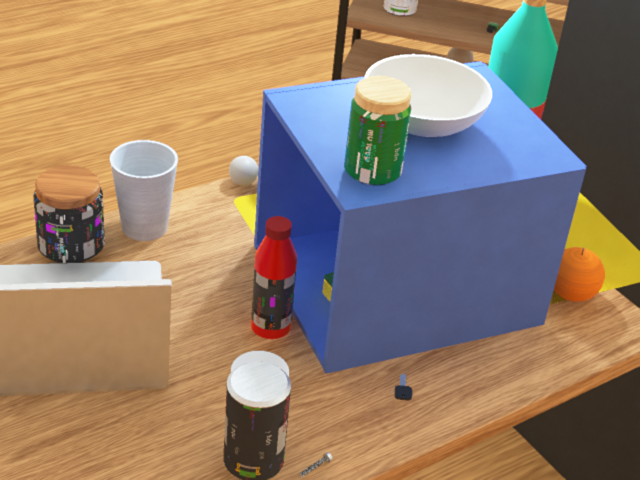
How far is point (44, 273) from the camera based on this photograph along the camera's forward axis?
4.802ft

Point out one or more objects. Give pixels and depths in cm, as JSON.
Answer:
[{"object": "cup", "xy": [144, 192], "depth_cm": 149.1}, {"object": "key", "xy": [403, 389], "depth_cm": 136.5}]

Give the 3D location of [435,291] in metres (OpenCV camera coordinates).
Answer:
(0.136, 0.061, 1.365)

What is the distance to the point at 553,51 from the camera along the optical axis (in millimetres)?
1573

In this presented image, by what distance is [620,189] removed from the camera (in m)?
1.94

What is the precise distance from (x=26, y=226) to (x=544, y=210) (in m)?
1.74

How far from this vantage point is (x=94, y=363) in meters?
1.27

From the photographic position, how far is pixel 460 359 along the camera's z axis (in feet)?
4.66

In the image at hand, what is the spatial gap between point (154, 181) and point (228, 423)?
40.3 centimetres

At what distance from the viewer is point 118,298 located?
117.7 centimetres

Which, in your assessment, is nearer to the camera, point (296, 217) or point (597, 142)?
point (296, 217)

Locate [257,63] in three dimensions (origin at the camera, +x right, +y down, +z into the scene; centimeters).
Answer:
(-19.0, -53.6, 351.8)

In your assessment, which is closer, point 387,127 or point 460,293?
point 387,127

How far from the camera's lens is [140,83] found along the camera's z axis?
11.048 feet

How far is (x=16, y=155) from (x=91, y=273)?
65.16 inches

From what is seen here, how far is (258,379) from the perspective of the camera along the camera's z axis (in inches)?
46.86

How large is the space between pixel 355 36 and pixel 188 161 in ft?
1.99

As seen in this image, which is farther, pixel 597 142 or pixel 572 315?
pixel 597 142
